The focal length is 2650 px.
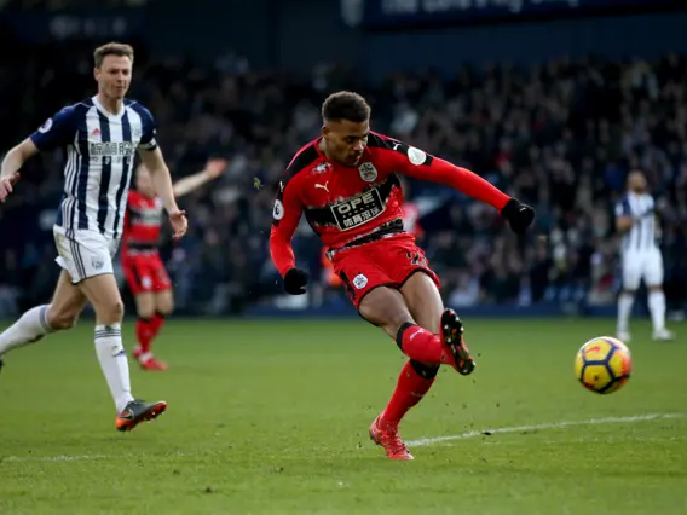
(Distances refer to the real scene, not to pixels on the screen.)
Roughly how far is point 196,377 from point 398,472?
47.5 ft

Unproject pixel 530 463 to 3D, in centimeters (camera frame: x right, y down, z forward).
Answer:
(100, 111, 1420)

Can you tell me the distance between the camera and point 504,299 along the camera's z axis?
52682 millimetres

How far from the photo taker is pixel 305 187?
48.6 ft

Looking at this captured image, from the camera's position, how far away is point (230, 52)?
220 feet

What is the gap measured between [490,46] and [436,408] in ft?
135

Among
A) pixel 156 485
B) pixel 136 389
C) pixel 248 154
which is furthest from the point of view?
pixel 248 154

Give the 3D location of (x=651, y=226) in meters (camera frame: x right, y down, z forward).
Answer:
(4.54, -0.45, 38.99)

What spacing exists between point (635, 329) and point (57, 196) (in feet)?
67.4

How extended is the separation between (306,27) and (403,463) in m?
53.0

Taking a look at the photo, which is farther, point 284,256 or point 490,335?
point 490,335

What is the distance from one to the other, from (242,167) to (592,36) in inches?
330

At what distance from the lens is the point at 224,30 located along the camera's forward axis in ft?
224

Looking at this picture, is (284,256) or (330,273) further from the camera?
(330,273)

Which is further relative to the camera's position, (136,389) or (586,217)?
(586,217)

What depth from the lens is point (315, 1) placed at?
67001 mm

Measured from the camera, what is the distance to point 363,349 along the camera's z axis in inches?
1426

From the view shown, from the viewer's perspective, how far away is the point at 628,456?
14.6 metres

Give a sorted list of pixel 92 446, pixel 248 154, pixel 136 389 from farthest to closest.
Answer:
pixel 248 154, pixel 136 389, pixel 92 446

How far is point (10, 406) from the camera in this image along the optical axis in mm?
22177

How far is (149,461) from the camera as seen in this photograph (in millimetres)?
14955

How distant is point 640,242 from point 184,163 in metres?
22.4

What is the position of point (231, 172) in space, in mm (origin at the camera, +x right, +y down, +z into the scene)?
(-2530, -1928, 59848)
